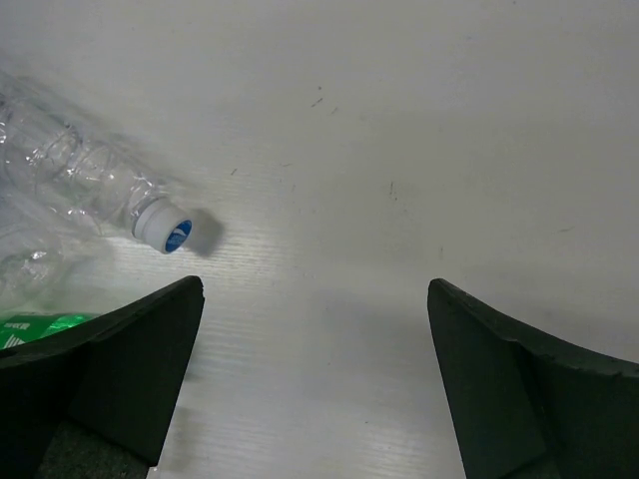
- Pushed sideways the short way to the frame's border, which border does the green bottle at 21,328 hit, right or left? Return JSON.
- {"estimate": "left"}
- During a right-to-left gripper sweep in the camera's view, is the green bottle at 21,328 reached before or after the gripper's present spot? Return JSON.
- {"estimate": "after"}
